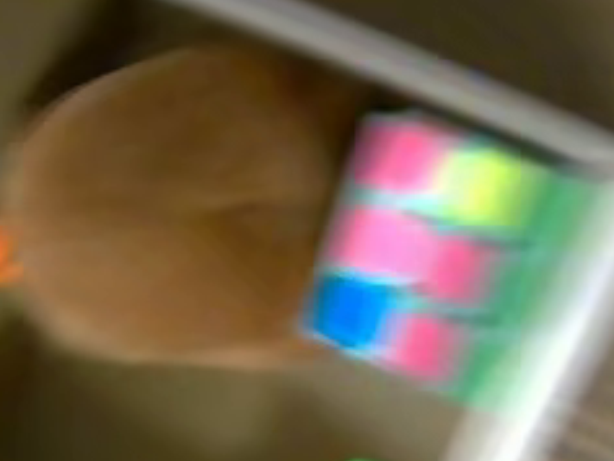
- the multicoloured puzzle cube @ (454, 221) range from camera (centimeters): 19.1
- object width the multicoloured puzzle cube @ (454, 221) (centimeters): 5.1
